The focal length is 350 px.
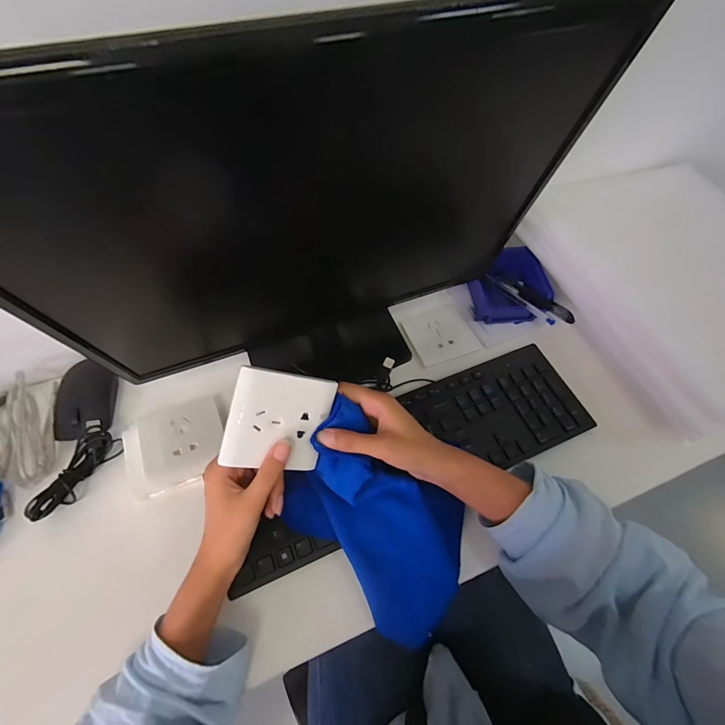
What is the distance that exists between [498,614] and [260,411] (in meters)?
0.50

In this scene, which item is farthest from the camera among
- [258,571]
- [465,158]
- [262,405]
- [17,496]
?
[465,158]

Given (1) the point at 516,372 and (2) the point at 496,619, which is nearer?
(1) the point at 516,372

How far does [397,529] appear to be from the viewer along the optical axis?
1.140 feet

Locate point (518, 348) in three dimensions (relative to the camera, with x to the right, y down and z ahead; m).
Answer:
(0.212, -0.020, 0.476)

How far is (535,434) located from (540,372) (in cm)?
8.4

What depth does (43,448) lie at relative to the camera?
1.318 ft

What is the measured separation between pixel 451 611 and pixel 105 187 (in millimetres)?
700

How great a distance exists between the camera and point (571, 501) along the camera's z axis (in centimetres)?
32.9

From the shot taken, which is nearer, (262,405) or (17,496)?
(262,405)

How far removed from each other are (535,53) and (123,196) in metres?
0.47

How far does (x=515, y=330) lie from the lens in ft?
1.63

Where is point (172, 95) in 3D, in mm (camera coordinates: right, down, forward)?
(-205, -289, 379)

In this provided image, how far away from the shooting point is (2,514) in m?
0.37

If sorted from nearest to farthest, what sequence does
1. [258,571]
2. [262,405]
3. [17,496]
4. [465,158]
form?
[262,405] < [258,571] < [17,496] < [465,158]

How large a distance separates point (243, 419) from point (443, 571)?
242mm

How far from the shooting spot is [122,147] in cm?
37.5

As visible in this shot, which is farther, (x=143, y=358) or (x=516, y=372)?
(x=516, y=372)

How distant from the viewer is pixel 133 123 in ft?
1.22

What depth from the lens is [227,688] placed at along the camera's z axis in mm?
284

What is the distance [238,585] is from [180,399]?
218 millimetres

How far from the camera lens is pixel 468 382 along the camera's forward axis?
1.444ft

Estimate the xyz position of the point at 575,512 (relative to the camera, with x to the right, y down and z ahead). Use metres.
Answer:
(0.197, 0.139, 0.324)
